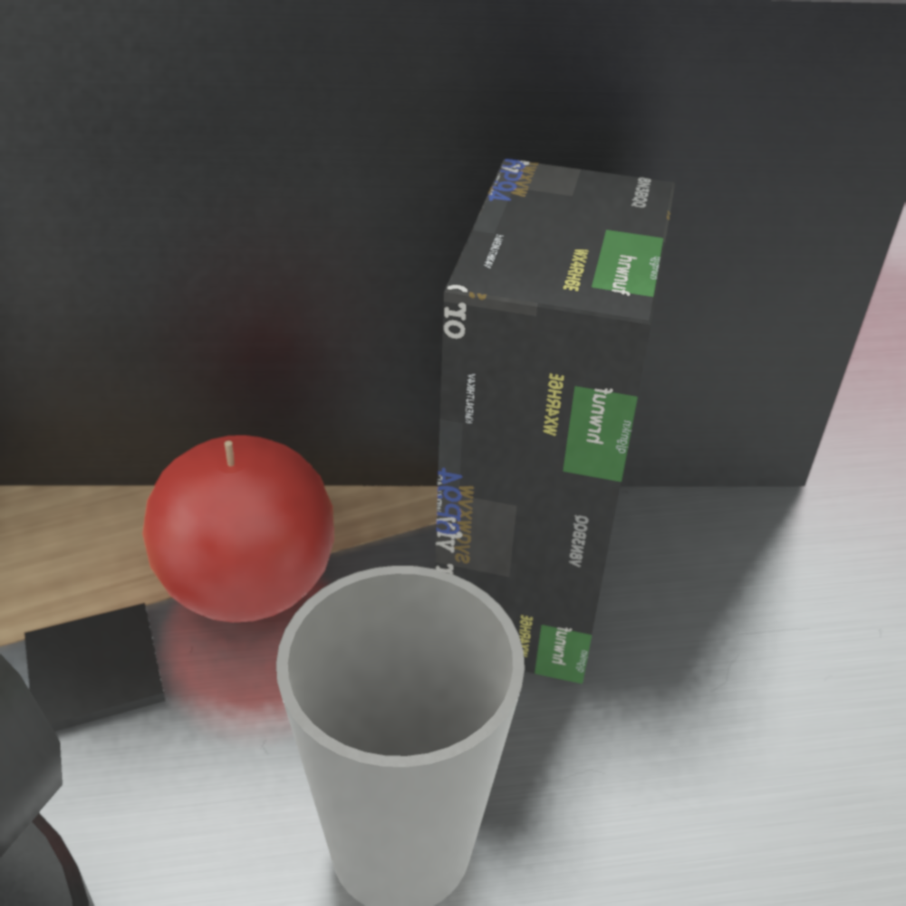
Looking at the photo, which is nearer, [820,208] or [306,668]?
[306,668]

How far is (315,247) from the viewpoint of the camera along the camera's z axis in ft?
1.308

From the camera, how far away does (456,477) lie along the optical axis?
348mm

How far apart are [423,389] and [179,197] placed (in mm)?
127

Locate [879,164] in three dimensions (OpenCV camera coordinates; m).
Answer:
(0.157, -0.106, 0.384)

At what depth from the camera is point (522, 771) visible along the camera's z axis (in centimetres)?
37.5

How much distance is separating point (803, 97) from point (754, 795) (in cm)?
24.7

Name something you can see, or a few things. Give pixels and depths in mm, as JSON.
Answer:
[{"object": "tile", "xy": [93, 667], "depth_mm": 397}]

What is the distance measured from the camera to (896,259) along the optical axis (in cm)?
65.4

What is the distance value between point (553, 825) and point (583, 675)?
0.199ft

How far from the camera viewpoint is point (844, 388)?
1.812 feet

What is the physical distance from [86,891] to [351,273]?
233mm

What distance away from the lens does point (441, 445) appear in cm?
34.0

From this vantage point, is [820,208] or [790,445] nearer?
[820,208]

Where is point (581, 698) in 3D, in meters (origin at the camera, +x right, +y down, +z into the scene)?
(0.049, 0.094, 0.400)

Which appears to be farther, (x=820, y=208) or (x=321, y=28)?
(x=820, y=208)

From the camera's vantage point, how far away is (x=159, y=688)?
15.38 inches

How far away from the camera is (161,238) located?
394 millimetres
